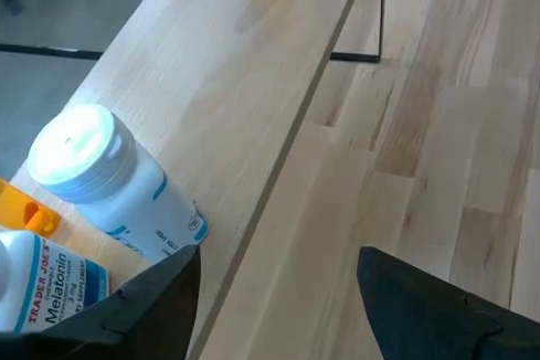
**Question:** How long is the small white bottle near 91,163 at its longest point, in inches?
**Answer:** That's around 3 inches.

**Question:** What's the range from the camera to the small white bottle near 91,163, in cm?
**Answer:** The small white bottle near 91,163 sits about 13 centimeters away.

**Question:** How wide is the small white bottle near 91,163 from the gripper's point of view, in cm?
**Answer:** About 4 centimeters, judging by the image.

